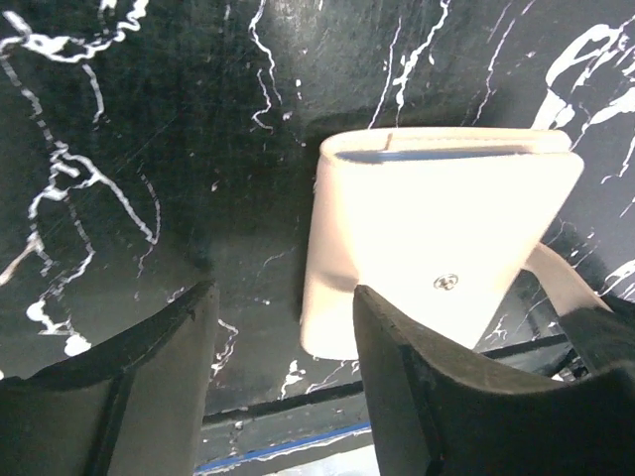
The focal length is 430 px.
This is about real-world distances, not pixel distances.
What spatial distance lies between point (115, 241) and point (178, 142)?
0.039 m

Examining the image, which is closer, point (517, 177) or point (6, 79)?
point (6, 79)

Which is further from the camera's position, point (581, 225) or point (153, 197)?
point (581, 225)

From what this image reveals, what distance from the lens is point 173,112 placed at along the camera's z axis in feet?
0.332

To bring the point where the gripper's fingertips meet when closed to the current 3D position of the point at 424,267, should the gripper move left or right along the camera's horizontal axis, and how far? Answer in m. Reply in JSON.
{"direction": "right", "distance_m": 0.048}

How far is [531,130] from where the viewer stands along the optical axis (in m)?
0.135

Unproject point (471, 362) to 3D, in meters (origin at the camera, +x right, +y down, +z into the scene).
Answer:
(0.029, 0.024, 0.082)

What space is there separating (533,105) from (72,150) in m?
0.137

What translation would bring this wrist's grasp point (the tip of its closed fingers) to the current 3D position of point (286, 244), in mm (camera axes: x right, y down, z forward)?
(1, -17, 2)

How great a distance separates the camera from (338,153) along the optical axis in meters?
0.122

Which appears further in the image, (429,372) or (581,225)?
(581,225)

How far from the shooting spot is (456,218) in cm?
13.6

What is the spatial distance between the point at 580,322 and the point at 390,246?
7.9 centimetres

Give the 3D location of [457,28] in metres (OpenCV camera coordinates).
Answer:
(0.036, -0.054, 0.112)

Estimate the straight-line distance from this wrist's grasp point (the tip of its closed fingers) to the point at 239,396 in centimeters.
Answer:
11.0

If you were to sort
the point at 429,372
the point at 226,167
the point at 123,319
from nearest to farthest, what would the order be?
the point at 429,372 < the point at 226,167 < the point at 123,319

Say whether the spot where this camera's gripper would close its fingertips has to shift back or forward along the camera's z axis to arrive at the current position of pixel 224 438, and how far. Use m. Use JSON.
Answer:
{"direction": "forward", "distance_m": 0.129}

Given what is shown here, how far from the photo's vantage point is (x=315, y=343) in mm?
183

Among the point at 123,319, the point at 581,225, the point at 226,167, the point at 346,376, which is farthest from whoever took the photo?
the point at 346,376

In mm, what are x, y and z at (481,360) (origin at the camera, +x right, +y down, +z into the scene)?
(32, 24, 86)

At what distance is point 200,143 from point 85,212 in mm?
37

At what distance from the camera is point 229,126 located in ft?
0.360

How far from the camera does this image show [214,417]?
25.2 cm

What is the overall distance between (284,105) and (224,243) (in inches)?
2.03

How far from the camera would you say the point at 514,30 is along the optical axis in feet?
0.389

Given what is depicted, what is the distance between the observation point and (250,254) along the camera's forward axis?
14.8 cm
